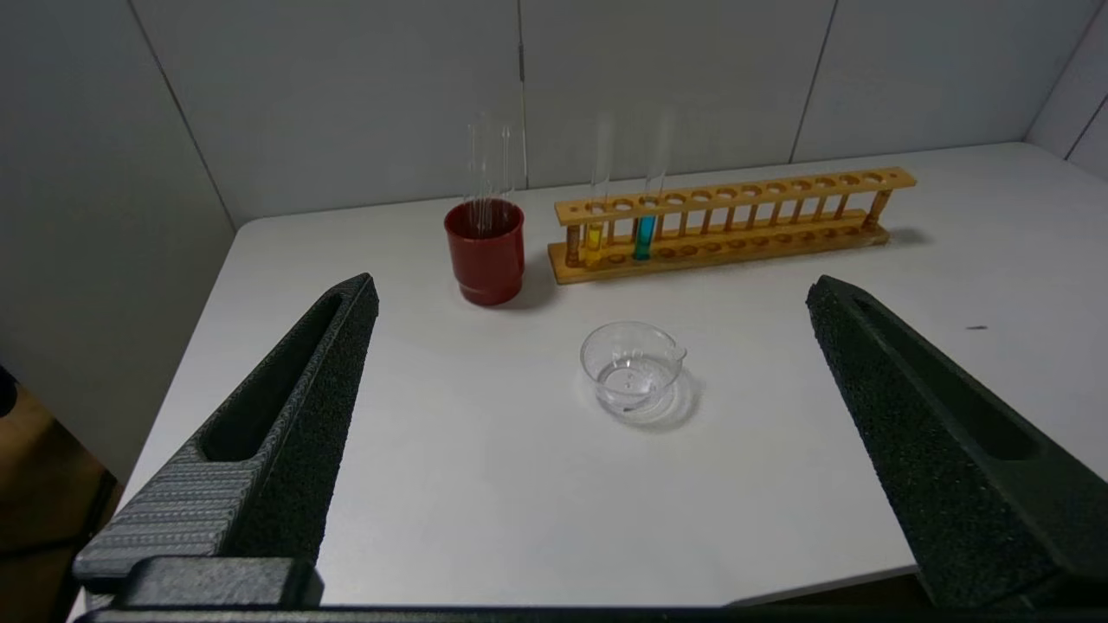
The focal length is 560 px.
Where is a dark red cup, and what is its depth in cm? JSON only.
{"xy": [486, 256], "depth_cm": 55.8}
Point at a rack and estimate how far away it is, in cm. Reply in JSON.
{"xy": [767, 228], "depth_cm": 66.0}
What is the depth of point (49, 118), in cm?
64.1
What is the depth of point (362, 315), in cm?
11.4
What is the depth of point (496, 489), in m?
0.43
